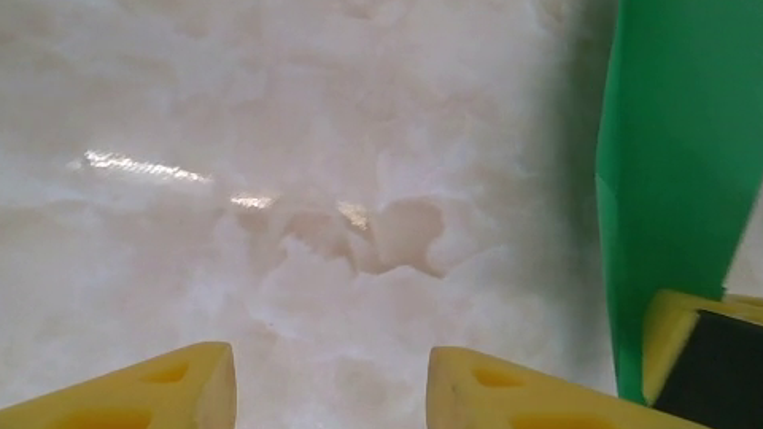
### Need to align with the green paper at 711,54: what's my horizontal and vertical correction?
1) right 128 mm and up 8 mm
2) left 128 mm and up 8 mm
1) right 128 mm and up 8 mm

